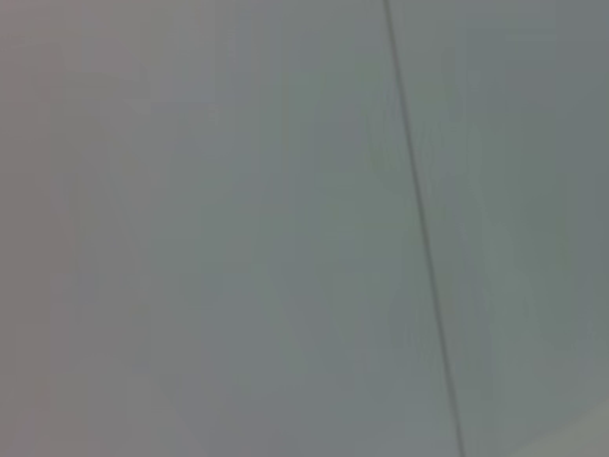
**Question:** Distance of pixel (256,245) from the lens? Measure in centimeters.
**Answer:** 62.8 centimetres

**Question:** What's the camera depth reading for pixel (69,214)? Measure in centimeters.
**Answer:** 54.2 centimetres

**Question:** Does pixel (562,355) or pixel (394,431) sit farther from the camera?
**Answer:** Pixel (562,355)

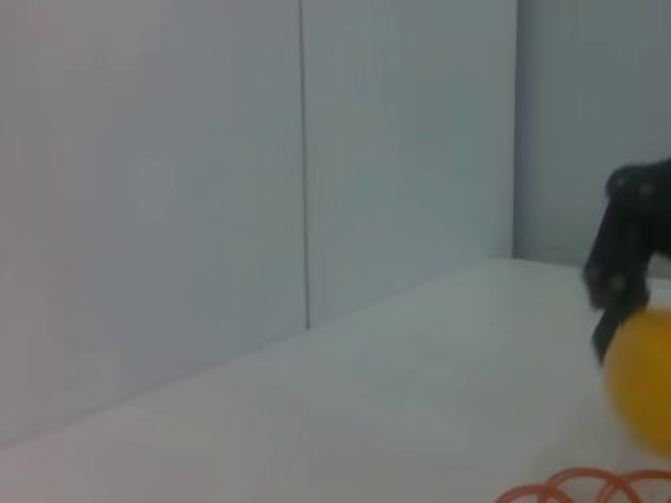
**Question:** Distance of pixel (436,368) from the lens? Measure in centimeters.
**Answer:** 69.1 centimetres

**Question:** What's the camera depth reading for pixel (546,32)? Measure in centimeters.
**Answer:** 95.7 centimetres

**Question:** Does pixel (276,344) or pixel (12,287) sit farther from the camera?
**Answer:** Pixel (276,344)

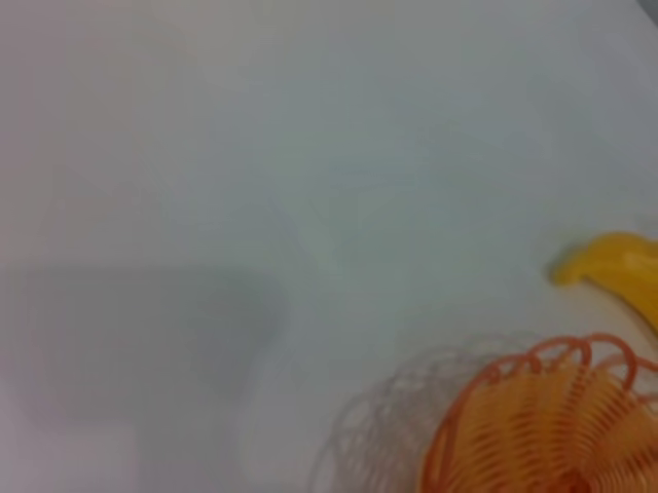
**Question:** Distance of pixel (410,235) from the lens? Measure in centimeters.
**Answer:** 33.3 centimetres

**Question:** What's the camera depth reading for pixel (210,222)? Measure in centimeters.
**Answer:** 27.2 centimetres

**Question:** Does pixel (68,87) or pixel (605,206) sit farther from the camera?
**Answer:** Pixel (605,206)

